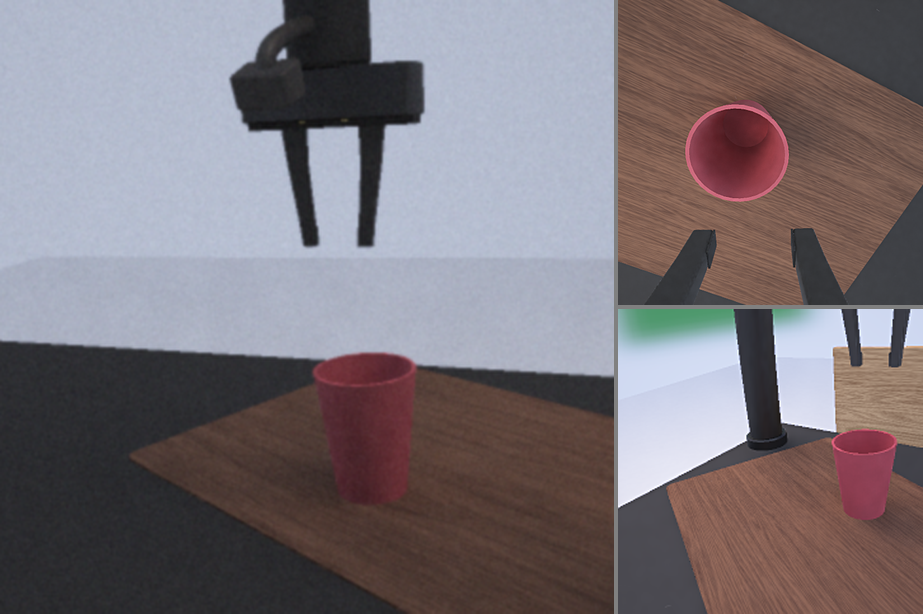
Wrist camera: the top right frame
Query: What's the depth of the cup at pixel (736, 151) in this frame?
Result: 0.311m
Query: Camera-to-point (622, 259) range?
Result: 0.380m
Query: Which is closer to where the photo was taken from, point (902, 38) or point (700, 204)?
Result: Point (902, 38)
